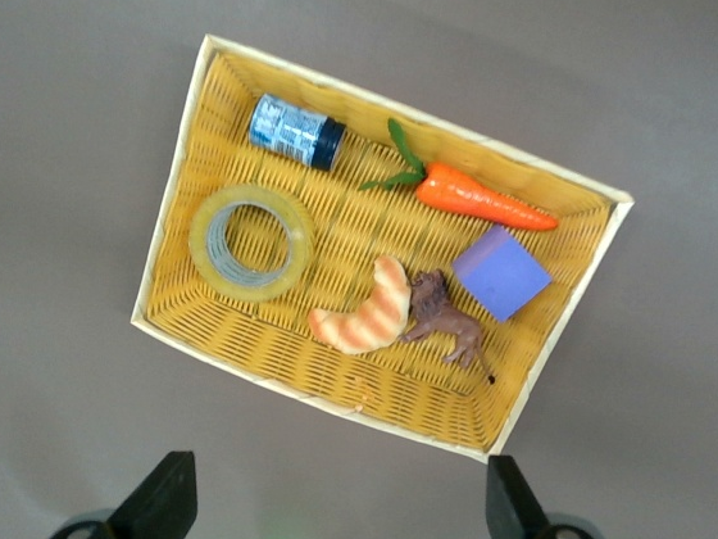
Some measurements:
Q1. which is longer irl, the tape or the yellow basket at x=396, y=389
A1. the yellow basket

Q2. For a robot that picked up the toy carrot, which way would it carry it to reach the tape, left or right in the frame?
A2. left

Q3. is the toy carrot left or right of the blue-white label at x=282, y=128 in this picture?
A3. right

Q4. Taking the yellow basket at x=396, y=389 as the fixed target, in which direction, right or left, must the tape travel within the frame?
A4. right

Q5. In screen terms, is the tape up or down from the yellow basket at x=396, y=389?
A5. up

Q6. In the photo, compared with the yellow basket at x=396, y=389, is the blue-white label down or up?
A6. up

